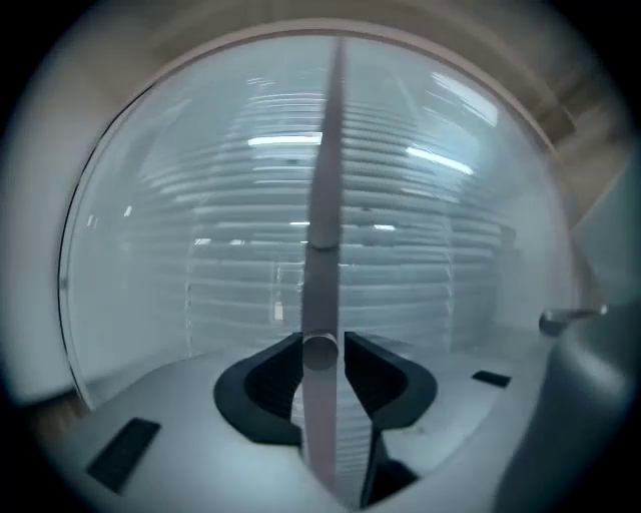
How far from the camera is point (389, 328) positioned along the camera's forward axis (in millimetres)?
150

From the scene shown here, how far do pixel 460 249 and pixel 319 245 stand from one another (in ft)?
0.624

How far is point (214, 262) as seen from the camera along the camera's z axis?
15.4cm

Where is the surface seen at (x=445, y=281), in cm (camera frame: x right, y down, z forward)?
(15.5, 3.0, 15.8)

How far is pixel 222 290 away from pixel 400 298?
0.652 ft

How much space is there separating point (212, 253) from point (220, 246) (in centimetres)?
1.4

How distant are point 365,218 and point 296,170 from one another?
101mm

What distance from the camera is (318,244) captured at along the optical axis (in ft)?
0.460

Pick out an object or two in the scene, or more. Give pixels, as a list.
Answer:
- round knob (322, 356)

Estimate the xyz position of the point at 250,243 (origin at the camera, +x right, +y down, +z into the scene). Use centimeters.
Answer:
(-7.7, -1.5, 15.6)

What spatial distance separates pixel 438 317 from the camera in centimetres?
15.3

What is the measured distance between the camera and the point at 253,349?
0.141 metres

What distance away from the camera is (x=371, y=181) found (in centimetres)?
16.8

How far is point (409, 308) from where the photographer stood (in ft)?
0.504

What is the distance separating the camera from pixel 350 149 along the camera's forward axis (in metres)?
0.175
